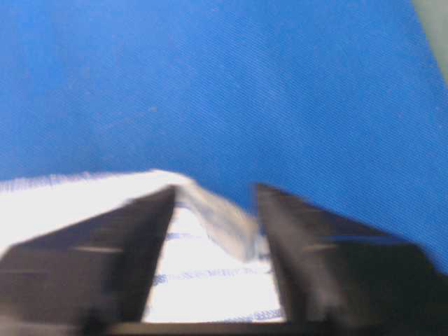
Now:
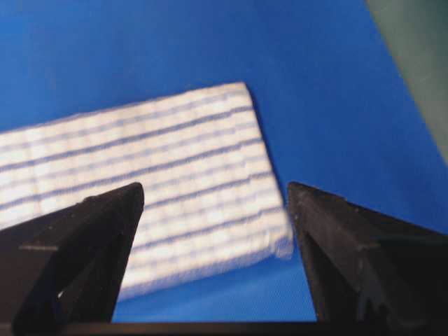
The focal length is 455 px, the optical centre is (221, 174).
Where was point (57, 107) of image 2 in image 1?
out of view
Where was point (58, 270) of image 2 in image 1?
on the gripper
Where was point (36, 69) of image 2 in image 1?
out of view
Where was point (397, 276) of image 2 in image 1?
on the gripper
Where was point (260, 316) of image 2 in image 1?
out of view
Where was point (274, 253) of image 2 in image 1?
out of view
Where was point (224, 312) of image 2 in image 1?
out of view
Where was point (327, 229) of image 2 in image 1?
on the gripper
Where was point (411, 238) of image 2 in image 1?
on the gripper
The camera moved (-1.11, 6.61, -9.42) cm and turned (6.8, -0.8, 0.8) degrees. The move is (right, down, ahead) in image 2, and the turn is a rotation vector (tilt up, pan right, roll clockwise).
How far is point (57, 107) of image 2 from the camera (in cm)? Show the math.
Match in image 1: out of view, so can't triangulate
Depth ≈ 33.3 cm
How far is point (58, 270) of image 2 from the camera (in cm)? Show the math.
Match in image 1: it moves with the camera, so can't triangulate
Depth ≈ 8.7 cm
